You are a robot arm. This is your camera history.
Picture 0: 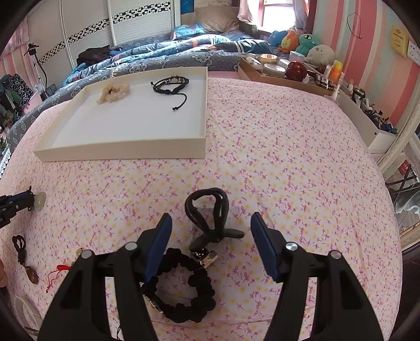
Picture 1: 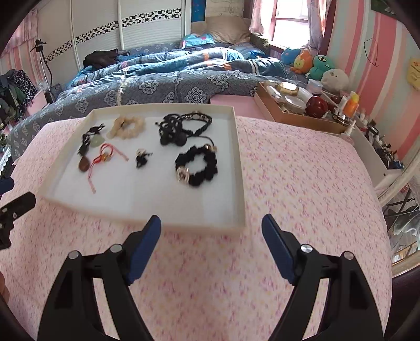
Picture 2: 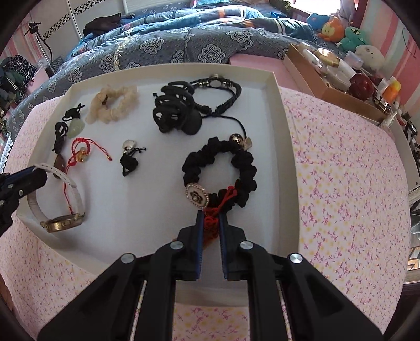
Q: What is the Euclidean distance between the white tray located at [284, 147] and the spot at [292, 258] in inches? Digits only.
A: 4.0
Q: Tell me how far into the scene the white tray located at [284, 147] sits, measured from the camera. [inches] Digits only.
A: 5.3
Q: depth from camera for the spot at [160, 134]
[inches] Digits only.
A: 6.4
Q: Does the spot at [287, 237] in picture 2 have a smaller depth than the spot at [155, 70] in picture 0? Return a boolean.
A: true
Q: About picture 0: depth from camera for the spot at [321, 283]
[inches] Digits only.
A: 2.1
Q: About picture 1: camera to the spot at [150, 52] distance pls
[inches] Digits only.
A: 63.2
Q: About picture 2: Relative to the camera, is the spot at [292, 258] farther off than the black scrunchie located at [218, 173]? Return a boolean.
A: false
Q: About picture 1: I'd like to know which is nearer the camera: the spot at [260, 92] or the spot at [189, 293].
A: spot at [189, 293]
